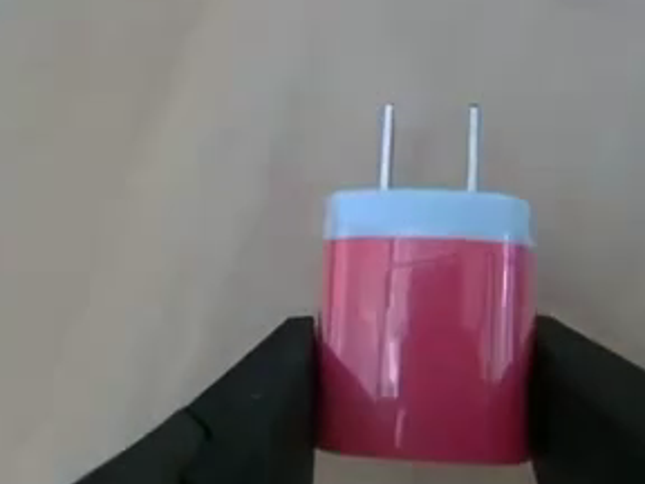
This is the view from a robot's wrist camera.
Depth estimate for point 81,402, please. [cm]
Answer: Roughly 12 cm from the viewpoint.
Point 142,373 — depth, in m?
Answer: Roughly 0.12 m from the viewpoint.
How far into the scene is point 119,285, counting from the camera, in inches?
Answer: Estimated at 5 in.
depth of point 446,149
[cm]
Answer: Roughly 11 cm from the viewpoint.
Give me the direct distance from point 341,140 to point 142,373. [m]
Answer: I'd say 0.05 m.
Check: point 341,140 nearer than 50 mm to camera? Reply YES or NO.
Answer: NO
